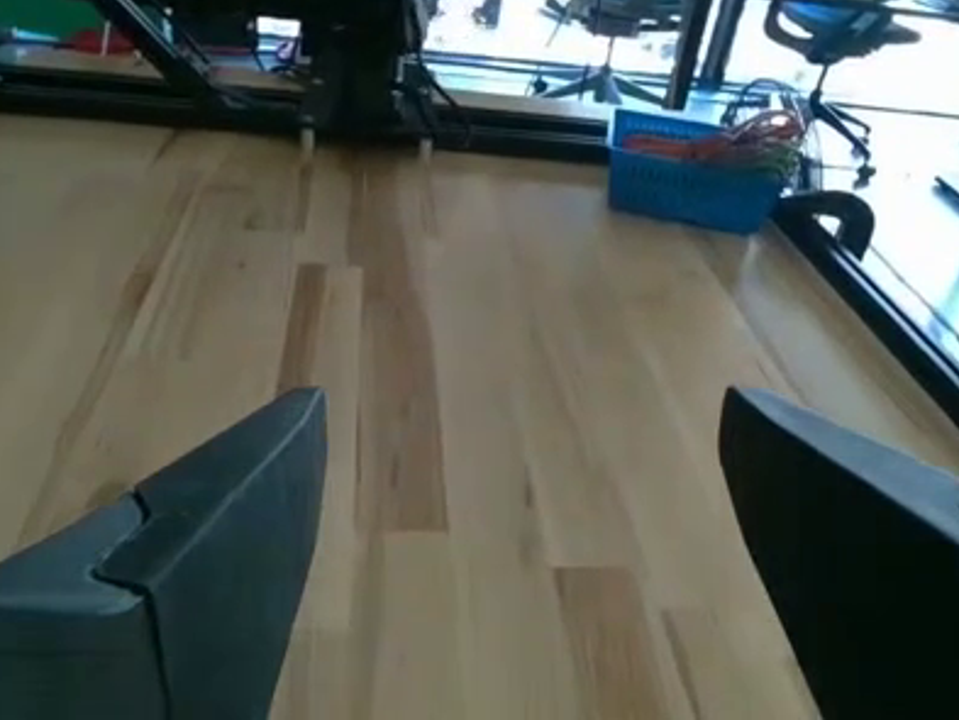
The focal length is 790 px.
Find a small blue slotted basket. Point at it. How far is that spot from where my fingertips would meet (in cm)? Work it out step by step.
Where the fingertips would meet: pixel (540, 418), depth ≈ 10.9 cm
Small blue slotted basket: pixel (694, 194), depth ≈ 67.4 cm
Ahead = object depth - fingertip depth = 67.4 - 10.9 = 56.5 cm
Right of the fingertips ≈ 18.6 cm
Down from the fingertips ≈ -9.5 cm
Distance = sqrt(ahead^2 + right^2 + down^2) = sqrt(56.5^2 + 18.6^2 + (-9.5)^2) = 60.2 cm
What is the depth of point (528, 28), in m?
3.39
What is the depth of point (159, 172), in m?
0.63
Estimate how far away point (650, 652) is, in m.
0.32
